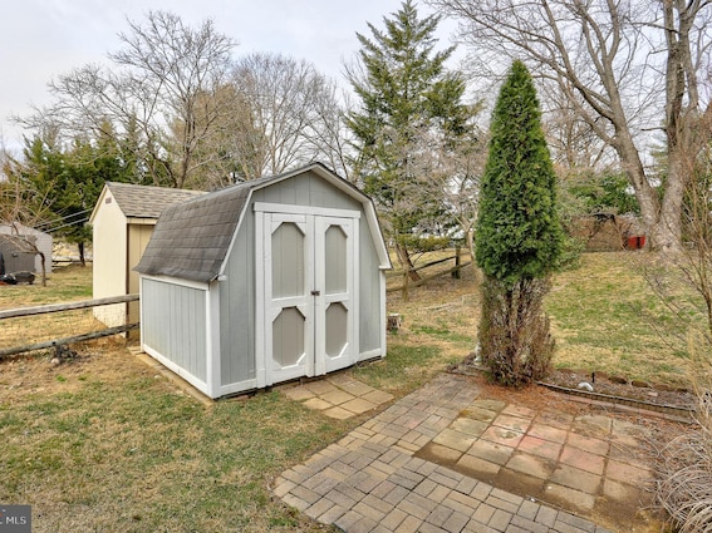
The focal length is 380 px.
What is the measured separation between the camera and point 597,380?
4.75 meters

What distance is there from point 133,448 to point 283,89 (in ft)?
55.8

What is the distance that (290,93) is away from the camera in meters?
17.0

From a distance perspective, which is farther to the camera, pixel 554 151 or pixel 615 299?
pixel 554 151

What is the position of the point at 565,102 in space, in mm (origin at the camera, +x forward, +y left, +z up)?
(12341, -6751, 5305)

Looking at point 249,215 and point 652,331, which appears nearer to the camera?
point 249,215

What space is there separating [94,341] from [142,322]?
1.36 m

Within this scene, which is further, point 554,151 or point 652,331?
point 554,151

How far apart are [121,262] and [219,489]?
5633 millimetres

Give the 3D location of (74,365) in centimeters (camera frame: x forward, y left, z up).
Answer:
(529, 402, -142)

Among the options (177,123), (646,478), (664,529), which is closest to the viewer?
(664,529)

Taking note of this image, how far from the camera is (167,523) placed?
7.42ft

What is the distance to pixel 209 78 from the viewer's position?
1582 centimetres

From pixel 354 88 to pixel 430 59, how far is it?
2.80 meters

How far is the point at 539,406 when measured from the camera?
3.98m

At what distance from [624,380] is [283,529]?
4427mm

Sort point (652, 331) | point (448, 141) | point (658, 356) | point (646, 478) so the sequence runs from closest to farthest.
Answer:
1. point (646, 478)
2. point (658, 356)
3. point (652, 331)
4. point (448, 141)

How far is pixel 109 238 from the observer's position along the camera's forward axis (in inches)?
291

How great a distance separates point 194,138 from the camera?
1604cm

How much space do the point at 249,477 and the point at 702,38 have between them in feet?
45.2

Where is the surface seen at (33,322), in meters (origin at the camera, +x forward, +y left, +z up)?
(7.70, 6.74, -1.18)

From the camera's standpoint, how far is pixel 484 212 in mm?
4572

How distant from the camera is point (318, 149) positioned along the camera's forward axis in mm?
15550
